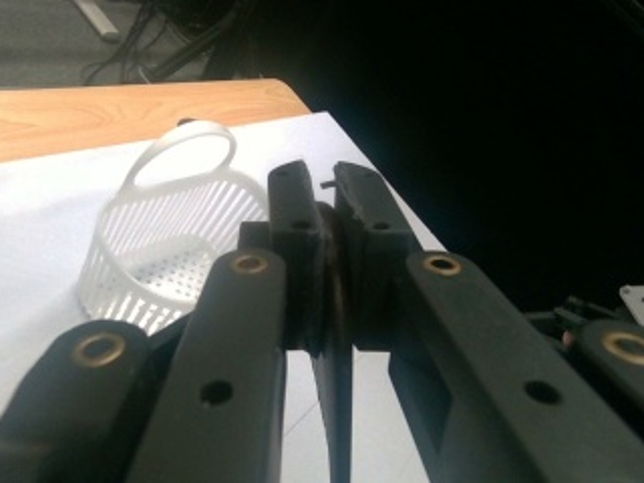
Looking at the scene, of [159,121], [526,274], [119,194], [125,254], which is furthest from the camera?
[526,274]

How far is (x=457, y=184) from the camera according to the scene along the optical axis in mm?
1282

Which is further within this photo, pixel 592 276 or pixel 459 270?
pixel 592 276

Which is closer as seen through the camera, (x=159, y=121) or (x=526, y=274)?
(x=159, y=121)

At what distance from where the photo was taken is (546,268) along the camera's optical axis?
4.052ft

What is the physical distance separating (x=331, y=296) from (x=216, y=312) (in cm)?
3.1

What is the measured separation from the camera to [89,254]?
26.4 cm

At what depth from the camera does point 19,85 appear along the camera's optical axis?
1.17m

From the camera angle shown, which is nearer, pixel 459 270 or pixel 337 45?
pixel 459 270

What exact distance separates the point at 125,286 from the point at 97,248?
0.03m

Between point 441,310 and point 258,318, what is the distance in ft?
0.09

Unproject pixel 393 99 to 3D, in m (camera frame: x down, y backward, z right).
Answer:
(-0.418, -1.304, 0.209)

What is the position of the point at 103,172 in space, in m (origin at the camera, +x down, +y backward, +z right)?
(-0.062, -0.377, -0.195)

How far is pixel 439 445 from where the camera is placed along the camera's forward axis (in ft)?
0.23

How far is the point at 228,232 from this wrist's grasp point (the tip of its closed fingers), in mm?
276

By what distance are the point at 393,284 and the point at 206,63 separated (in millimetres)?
1740

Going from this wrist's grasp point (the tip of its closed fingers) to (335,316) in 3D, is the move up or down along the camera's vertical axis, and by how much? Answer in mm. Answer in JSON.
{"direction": "down", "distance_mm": 20}

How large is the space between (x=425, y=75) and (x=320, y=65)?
1.129 feet

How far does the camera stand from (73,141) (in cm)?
40.2

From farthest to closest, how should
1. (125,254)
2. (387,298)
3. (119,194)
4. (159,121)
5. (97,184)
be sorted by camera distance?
1. (159,121)
2. (97,184)
3. (125,254)
4. (119,194)
5. (387,298)

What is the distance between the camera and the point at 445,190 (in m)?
1.30

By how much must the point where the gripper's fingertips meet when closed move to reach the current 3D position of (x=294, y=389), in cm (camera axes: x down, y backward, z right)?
(12.8, -25.6, -2.0)

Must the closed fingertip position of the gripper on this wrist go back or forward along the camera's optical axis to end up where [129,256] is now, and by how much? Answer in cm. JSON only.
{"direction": "forward", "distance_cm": 22.9}

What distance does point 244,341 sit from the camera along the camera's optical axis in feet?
0.20

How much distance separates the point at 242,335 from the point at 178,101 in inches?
20.74

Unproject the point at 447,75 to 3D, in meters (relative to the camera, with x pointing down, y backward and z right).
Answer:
(-0.450, -1.206, 0.339)

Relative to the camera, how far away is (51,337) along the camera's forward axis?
27.6 cm
